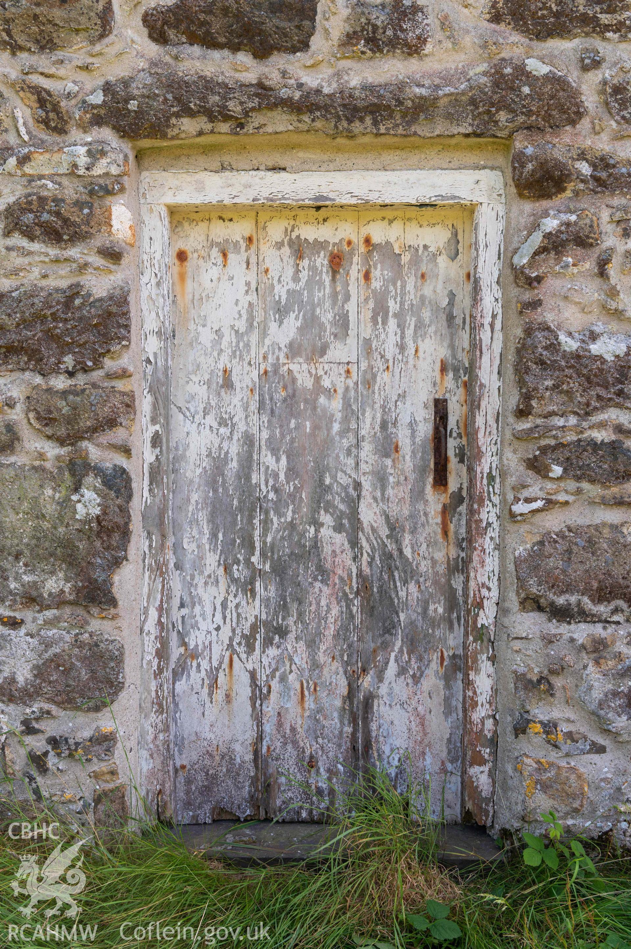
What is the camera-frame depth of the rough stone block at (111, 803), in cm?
176.2
